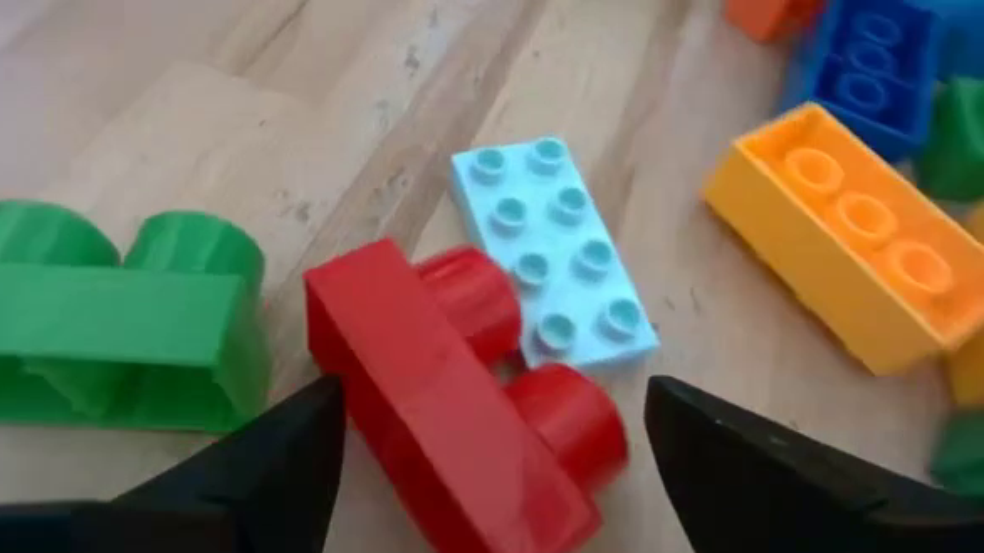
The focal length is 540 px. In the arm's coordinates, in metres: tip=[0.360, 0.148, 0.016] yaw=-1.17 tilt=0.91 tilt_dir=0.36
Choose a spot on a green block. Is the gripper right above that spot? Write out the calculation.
Green block: at (86, 328)
Spot straight below the gripper: (505, 398)
Gap right in the picture ≈ -0.074 m
Gap up in the picture ≈ 0.002 m
Picture right, in the arm's axes = (cos(yaw), sin(yaw)) = (cos(-1.17), sin(-1.17)) = (0.390, -0.921)
Picture up, in the arm's axes = (-sin(yaw), cos(yaw)) = (0.921, 0.390)
Move = gap right × picture right + gap up × picture up = -0.074 × (0.390, -0.921) + 0.002 × (0.921, 0.390) = (-0.027, 0.069) m
New position = tip + move = (0.360, 0.148) + (-0.027, 0.069) = (0.333, 0.217) m
Distance to move = √((-0.027)² + 0.069²) = 0.074 m
Lined up (within 0.02 m)? 0.074 ≥ 0.02, so no
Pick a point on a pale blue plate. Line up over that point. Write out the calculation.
Pale blue plate: at (556, 252)
Spot straight below the gripper: (505, 398)
Gap right in the picture ≈ 0.015 m
Gap up in the picture ≈ 0.039 m
Picture right, in the arm's axes = (cos(yaw), sin(yaw)) = (cos(-1.17), sin(-1.17)) = (0.390, -0.921)
Picture up, in the arm's axes = (-sin(yaw), cos(yaw)) = (0.921, 0.390)
Move = gap right × picture right + gap up × picture up = 0.015 × (0.390, -0.921) + 0.039 × (0.921, 0.390) = (0.042, 0.001) m
New position = tip + move = (0.360, 0.148) + (0.042, 0.001) = (0.402, 0.149) m
Distance to move = √(0.042² + 0.001²) = 0.042 m
Lined up to begin with (within 0.02 m)? 0.042 ≥ 0.02, so no
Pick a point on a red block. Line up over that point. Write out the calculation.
Red block: at (455, 422)
Spot straight below the gripper: (505, 398)
Gap right in the picture ≈ -0.012 m
Gap up in the picture ≈ -0.009 m
Picture right, in the arm's axes = (cos(yaw), sin(yaw)) = (cos(-1.17), sin(-1.17)) = (0.390, -0.921)
Picture up, in the arm's axes = (-sin(yaw), cos(yaw)) = (0.921, 0.390)
Move = gap right × picture right + gap up × picture up = -0.012 × (0.390, -0.921) + (-0.009) × (0.921, 0.390) = (-0.013, 0.008) m
New position = tip + move = (0.360, 0.148) + (-0.013, 0.008) = (0.347, 0.156) m
Distance to move = √((-0.013)² + 0.008²) = 0.015 m
Lined up to begin with (within 0.02 m)? 0.015 < 0.02, so yes
